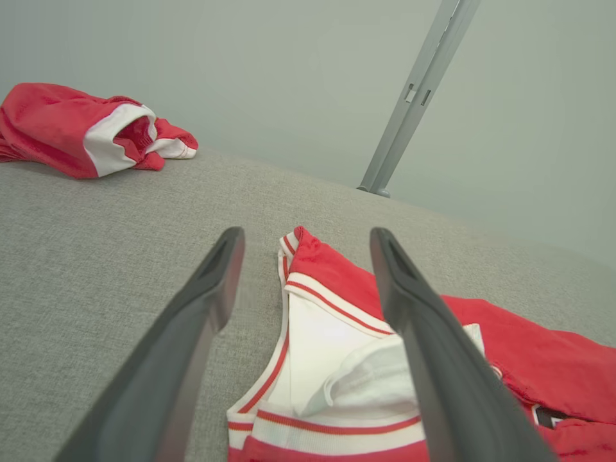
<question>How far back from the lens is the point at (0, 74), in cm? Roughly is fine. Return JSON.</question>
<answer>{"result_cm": 56}</answer>
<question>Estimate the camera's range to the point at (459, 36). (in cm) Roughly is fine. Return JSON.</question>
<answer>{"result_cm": 54}</answer>
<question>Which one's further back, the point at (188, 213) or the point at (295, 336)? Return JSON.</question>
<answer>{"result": "point at (188, 213)"}</answer>
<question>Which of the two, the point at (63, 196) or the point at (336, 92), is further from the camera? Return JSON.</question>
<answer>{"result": "point at (336, 92)"}</answer>
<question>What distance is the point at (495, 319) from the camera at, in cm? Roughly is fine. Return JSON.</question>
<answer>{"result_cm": 27}</answer>
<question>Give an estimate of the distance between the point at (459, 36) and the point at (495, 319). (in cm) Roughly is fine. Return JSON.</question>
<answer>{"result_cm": 51}</answer>
